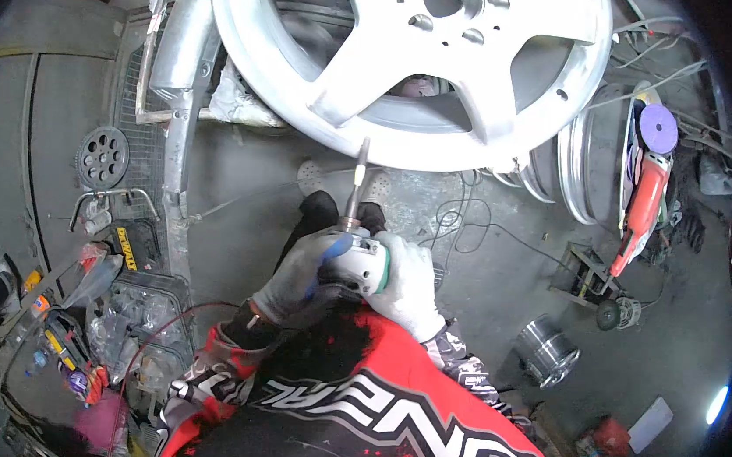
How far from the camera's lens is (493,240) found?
1.309m

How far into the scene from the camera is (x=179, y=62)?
263 mm

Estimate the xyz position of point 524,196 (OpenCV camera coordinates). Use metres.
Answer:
(0.911, -0.195, 1.344)

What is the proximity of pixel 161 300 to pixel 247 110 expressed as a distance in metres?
1.165

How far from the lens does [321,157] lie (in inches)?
41.75

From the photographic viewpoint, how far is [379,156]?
0.406m

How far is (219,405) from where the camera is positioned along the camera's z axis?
25.6cm

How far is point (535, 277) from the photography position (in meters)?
1.481

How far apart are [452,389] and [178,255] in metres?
1.396

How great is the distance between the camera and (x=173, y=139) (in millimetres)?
327

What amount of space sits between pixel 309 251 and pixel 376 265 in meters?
0.092

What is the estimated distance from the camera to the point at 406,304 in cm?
35.8

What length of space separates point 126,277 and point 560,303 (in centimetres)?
281.9

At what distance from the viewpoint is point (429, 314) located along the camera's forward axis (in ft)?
1.209

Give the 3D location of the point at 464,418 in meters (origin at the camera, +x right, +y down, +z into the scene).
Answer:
(0.104, 0.185, 0.204)

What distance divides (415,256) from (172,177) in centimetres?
40.7

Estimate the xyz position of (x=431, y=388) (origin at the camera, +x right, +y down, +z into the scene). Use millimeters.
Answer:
(71, 161, 233)
